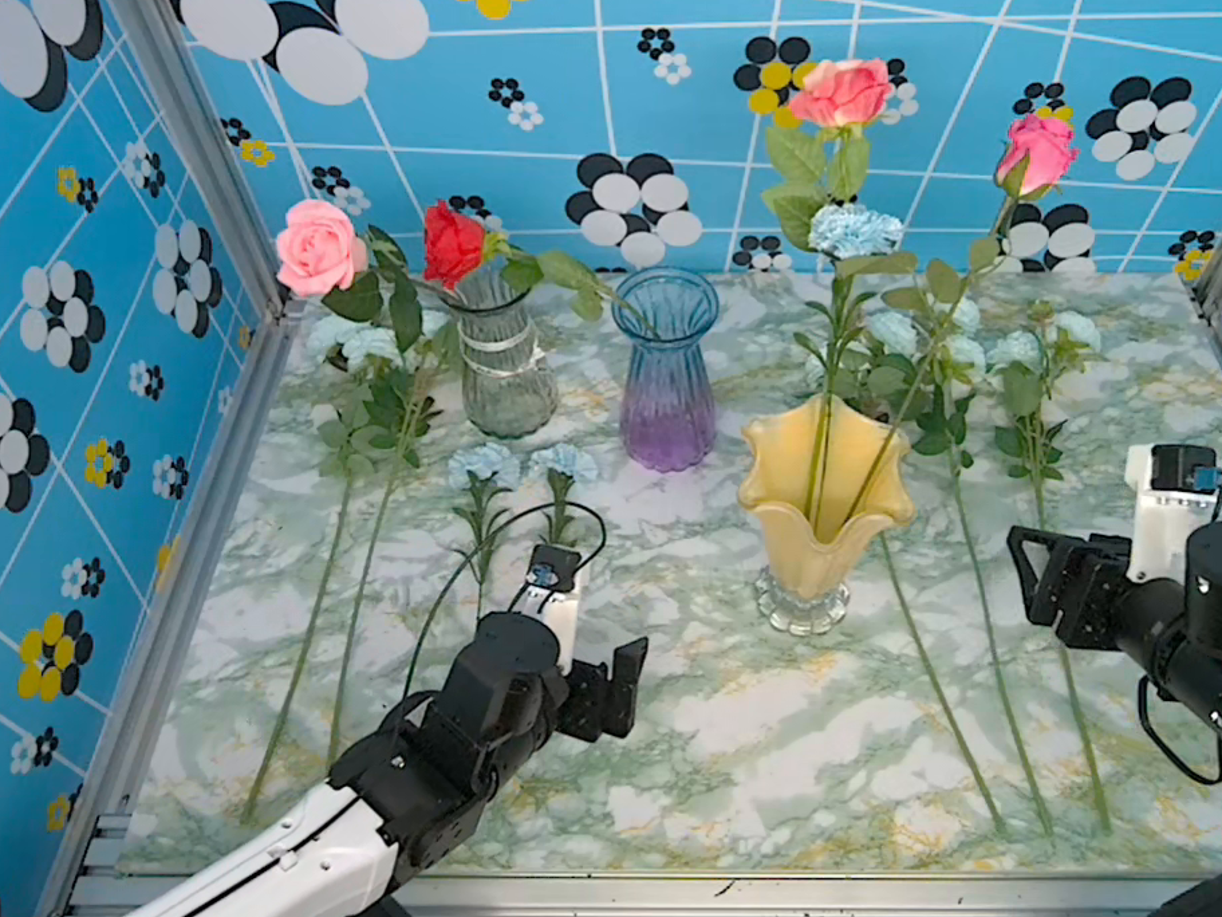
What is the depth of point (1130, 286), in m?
1.239
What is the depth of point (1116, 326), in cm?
119.3
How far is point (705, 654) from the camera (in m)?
0.936
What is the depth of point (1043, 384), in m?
1.100
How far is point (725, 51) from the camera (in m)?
1.013
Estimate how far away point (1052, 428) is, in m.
1.088
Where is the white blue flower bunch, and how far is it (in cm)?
(970, 536), 100.3 cm
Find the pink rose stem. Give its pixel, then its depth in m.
(319, 252), 0.680 m
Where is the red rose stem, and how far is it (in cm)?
(456, 241), 84.7 cm
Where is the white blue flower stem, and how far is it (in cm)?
(961, 740), 87.6 cm
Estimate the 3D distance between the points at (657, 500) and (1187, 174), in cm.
71.8
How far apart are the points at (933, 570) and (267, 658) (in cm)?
64.9
